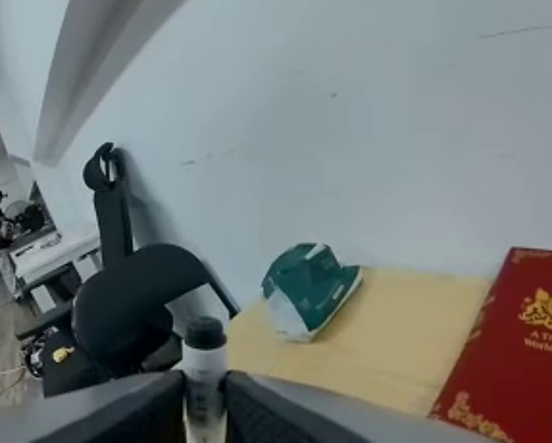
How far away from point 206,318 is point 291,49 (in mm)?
466

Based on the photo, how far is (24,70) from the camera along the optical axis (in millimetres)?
1080

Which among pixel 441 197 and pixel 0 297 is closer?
pixel 441 197

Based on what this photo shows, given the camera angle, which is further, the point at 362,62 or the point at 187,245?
the point at 187,245

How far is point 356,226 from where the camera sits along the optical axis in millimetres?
521

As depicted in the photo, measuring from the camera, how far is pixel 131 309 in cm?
74.2

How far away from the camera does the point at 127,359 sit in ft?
3.044

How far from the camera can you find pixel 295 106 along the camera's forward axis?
493 millimetres

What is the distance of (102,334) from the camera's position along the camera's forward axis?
663 millimetres

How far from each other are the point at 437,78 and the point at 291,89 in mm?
229

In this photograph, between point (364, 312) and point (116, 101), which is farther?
point (116, 101)

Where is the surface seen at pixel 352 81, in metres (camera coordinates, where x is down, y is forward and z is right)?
(-0.203, 0.414, 0.118)

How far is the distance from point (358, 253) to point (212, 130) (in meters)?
0.414

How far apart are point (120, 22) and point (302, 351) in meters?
0.932

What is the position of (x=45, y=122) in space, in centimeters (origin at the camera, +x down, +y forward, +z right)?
(-58.5, 125.8, -126.2)

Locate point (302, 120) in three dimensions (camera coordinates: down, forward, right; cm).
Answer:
(-17.3, 49.6, 5.0)

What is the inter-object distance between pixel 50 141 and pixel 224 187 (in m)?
1.866

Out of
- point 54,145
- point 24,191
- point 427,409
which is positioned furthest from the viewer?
point 24,191

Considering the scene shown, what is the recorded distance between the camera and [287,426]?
7.4 centimetres

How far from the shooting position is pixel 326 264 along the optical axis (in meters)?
0.471

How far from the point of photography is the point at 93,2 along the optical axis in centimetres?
55.2

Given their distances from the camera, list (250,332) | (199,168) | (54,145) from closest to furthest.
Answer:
1. (250,332)
2. (199,168)
3. (54,145)

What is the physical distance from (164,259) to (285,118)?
582 mm
